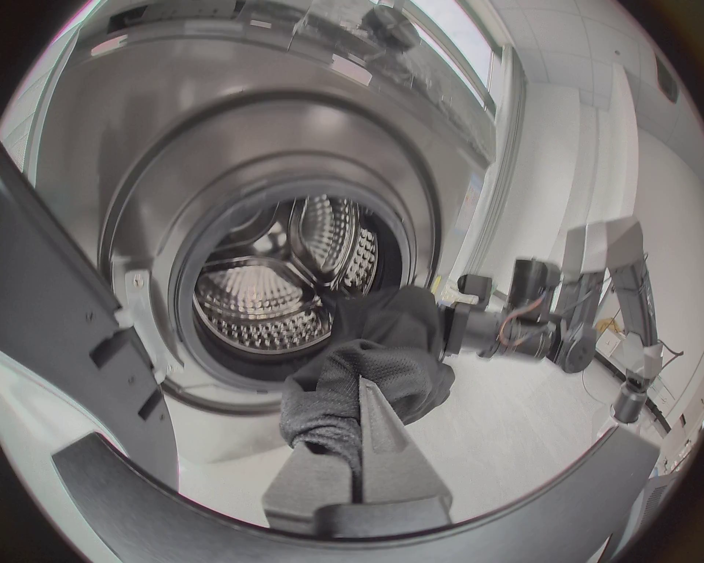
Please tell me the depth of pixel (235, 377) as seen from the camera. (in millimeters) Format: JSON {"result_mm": 214}
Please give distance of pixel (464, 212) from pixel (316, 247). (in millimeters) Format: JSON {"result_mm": 371}
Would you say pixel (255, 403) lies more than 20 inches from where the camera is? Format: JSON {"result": false}
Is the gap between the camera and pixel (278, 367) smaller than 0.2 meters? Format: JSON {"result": false}
